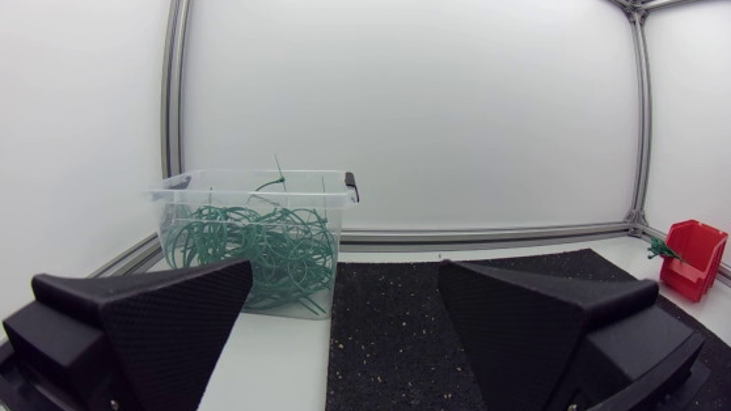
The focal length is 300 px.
Need the farther of the point at (374, 216) and the point at (164, 314) from the camera.
(a) the point at (374, 216) (b) the point at (164, 314)
Answer: a
Depth-wise, the point at (269, 114) or the point at (123, 329): which comes first?
(a) the point at (123, 329) (b) the point at (269, 114)
Answer: a
Find the depth of the point at (292, 104).
(a) 0.954 m (b) 0.572 m
Answer: b
Find the depth of the point at (393, 131).
(a) 1.079 m (b) 0.603 m (c) 0.189 m (d) 0.337 m
Answer: b
What's the distance between the point at (374, 216) and the point at (269, 114)?
(a) 0.313 m (b) 0.674 m
Answer: a
What's the depth of the point at (156, 118) in this frame?
(a) 0.496 m (b) 0.342 m
Answer: a
